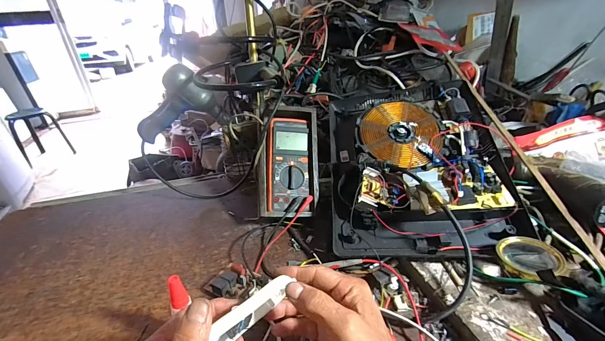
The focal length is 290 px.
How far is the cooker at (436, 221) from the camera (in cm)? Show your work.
Endpoints: (333, 234), (536, 234)
Actual size ≈ 36.4 cm
Size in the image = 536 - 333 = 203 px
Depth = focal length * actual size / size in the image = 290 * 36.4 / 203 = 52.0 cm
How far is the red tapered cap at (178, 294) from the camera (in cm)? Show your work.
Endpoints: (175, 274), (180, 309)
Actual size ≈ 3.8 cm
Size in the image = sqrt((180 - 175)^2 + (309 - 274)^2) = 35 px
Depth = focal length * actual size / size in the image = 290 * 3.8 / 35 = 31.5 cm
